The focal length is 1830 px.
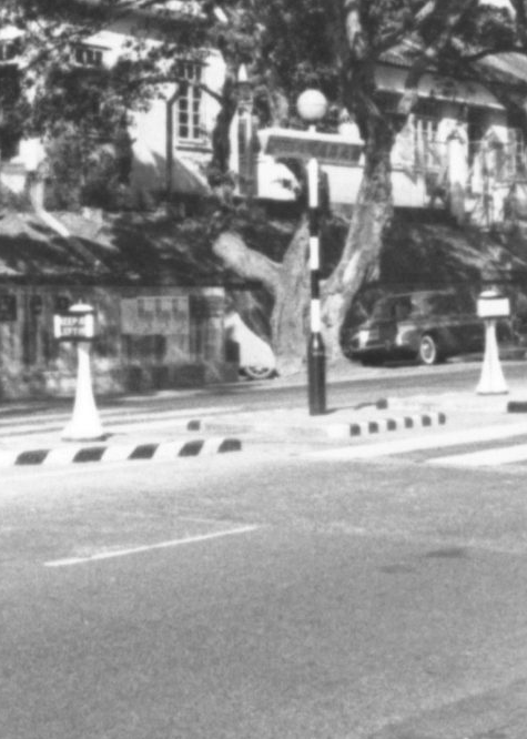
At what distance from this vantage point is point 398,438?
1638 cm

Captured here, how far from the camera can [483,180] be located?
5639cm

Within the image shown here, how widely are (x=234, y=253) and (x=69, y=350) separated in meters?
6.57

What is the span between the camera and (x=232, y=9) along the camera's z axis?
33.4 meters

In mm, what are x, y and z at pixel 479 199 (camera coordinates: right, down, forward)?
(6630, -5218, 55911)

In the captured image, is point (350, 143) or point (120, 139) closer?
point (350, 143)

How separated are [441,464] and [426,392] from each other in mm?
9187

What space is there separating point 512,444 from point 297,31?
19.1 metres

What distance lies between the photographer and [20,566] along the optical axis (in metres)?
9.79

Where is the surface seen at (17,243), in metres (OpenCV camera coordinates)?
(-5.22, -2.67, 38.70)

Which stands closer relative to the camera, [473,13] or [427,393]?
[427,393]

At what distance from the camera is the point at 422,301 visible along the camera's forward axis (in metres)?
39.0

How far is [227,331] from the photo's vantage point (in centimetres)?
3359

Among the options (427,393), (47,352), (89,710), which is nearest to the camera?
(89,710)

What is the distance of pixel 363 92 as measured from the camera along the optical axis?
3382 cm

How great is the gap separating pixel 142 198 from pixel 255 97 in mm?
10287

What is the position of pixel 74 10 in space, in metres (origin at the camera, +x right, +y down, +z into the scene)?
(-3.40, -6.46, 32.73)

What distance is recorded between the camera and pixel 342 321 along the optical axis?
3540cm

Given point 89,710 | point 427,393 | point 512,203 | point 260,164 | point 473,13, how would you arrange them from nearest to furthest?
point 89,710 < point 427,393 < point 473,13 < point 260,164 < point 512,203

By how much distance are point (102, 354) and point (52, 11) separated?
6514 millimetres

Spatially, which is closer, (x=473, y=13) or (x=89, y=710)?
(x=89, y=710)

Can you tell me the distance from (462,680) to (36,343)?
22.7 meters

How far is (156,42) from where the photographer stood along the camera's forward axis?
40802 millimetres
